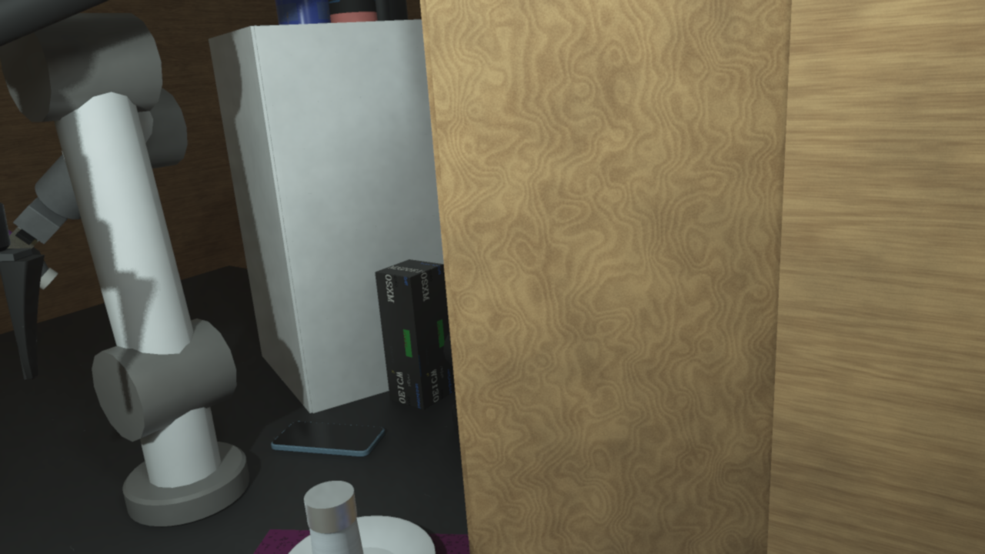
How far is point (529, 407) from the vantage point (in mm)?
481

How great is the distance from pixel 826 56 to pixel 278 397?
0.955m

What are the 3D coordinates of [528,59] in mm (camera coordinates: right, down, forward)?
(20, -124, 419)

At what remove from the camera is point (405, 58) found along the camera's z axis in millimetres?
1038

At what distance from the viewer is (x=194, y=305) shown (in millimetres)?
1639

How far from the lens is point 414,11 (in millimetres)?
4430

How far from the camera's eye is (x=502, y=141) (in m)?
0.432

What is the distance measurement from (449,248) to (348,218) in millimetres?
622

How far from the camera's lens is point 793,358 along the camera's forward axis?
44.9cm

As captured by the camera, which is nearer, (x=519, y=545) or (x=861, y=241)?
(x=861, y=241)

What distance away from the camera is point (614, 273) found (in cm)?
45.3

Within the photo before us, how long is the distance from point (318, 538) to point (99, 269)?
0.494 meters

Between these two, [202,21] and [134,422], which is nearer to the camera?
[134,422]

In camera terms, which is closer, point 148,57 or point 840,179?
point 840,179

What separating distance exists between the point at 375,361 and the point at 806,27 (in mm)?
840

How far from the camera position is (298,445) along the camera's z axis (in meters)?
0.974

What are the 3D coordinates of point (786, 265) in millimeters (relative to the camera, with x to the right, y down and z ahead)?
(174, -7, 436)
